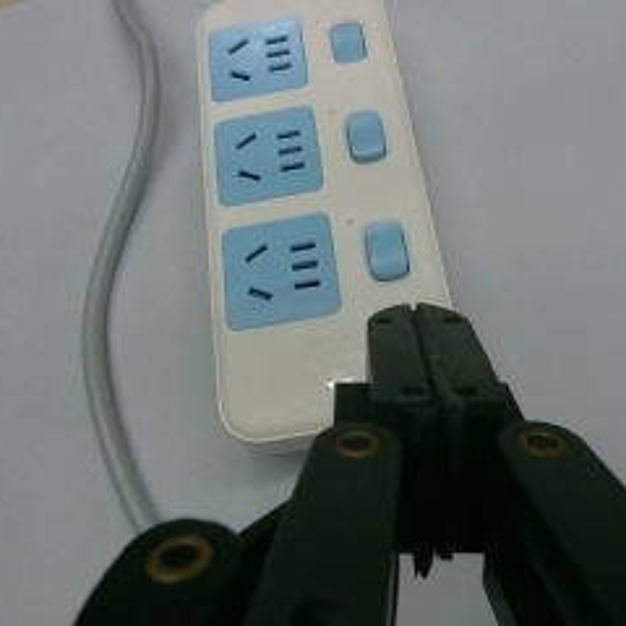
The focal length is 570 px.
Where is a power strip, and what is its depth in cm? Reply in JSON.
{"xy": [319, 220], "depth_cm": 17.5}
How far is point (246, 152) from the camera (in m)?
0.187
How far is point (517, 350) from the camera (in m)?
0.187
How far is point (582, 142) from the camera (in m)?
0.211
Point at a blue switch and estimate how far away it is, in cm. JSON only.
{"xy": [384, 241], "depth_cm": 16.9}
